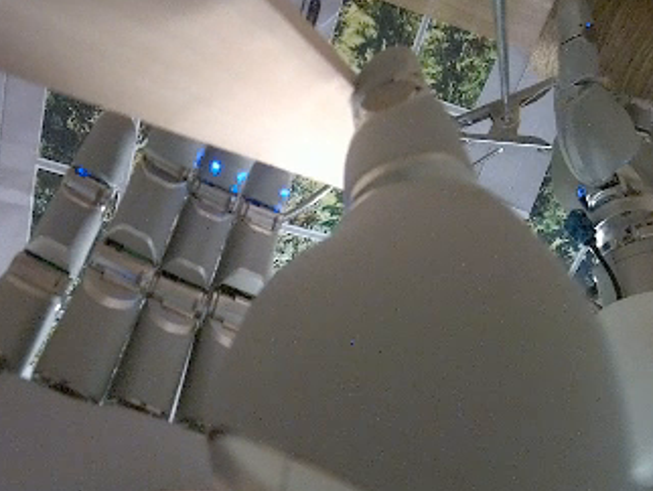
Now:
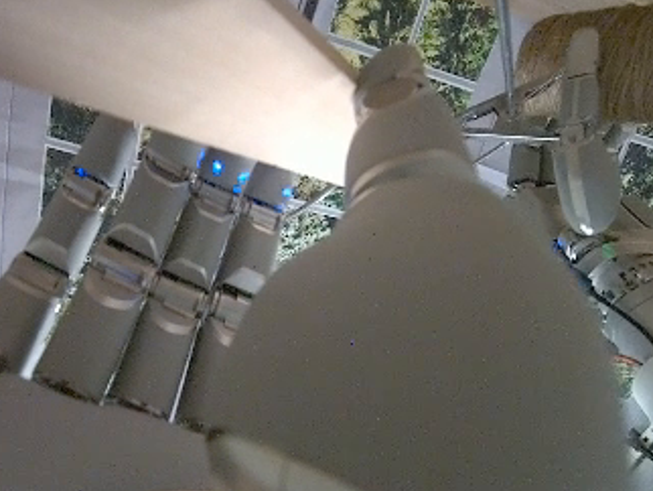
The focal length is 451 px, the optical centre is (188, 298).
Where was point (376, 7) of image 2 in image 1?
[372, 35]
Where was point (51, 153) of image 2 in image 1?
[41, 173]
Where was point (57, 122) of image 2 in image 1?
[48, 143]
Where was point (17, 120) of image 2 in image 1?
[7, 140]
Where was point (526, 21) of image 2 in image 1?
[523, 53]
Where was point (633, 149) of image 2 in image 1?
hidden
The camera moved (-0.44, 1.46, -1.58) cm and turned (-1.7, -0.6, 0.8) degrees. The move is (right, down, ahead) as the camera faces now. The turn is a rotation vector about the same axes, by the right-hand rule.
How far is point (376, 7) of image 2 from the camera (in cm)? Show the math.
In image 1: (372, 35)
Lens distortion: small, but non-square pixels can throw off triangulation
Depth by eye ≈ 57.6 cm
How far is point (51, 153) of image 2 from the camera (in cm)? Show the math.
In image 1: (41, 173)
Lens distortion: small, but non-square pixels can throw off triangulation
Depth by eye ≈ 61.7 cm
